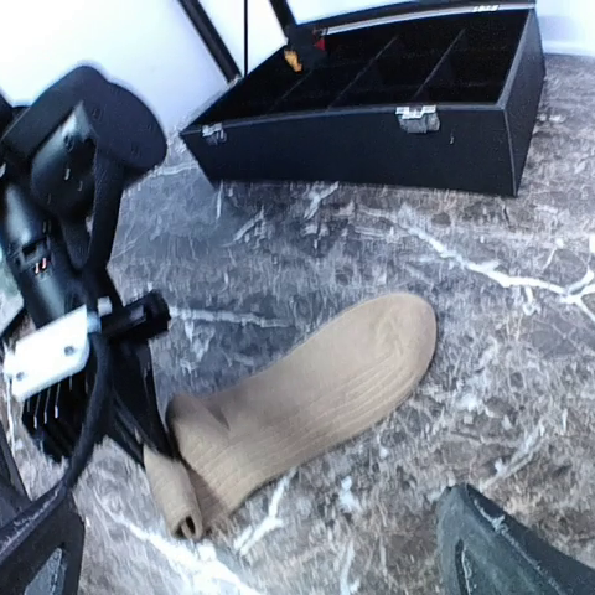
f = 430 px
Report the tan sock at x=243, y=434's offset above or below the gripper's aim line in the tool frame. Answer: 4 in down.
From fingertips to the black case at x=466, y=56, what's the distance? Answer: 17 in.
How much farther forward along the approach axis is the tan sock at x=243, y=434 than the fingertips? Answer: 5 in.
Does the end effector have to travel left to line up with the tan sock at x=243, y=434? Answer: Yes.
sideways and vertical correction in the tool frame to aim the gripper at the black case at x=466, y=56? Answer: 8 in right, then 6 in up.
